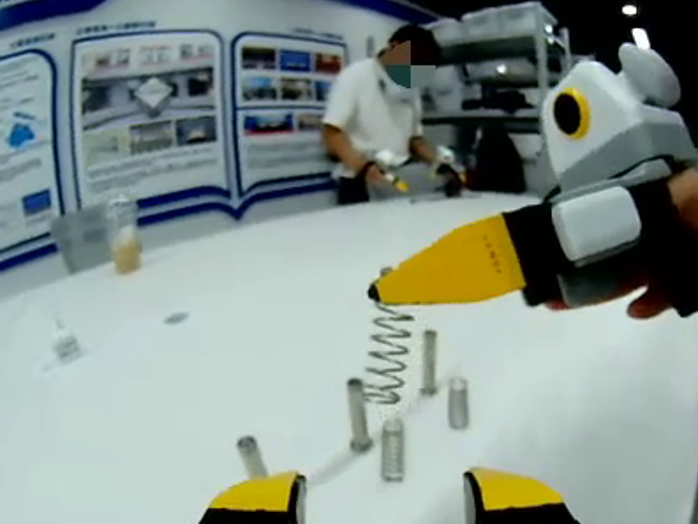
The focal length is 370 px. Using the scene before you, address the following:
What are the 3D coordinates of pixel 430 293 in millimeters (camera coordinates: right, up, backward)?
(26, -10, -118)

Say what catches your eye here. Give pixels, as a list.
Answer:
- held spring [386,353]

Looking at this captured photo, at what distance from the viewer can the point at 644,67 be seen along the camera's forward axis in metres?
0.123

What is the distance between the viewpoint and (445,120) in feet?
8.550

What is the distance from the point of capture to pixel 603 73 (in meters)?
0.132

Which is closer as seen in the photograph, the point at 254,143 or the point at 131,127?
the point at 131,127

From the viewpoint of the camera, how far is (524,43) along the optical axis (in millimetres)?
2007

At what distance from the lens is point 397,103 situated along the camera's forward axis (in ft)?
5.181

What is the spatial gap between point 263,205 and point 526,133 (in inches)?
91.41

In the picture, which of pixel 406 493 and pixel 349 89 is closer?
pixel 406 493

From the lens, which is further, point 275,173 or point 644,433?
point 275,173

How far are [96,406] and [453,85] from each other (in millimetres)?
2993

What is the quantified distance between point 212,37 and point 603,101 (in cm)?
246.9

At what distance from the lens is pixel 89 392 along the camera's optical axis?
0.319 m

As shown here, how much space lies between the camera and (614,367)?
11.66 inches

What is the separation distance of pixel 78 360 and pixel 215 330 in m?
0.202

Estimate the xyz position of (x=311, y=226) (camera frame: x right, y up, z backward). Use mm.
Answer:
(-111, 103, -1086)

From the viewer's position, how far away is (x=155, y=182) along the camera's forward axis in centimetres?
196.6
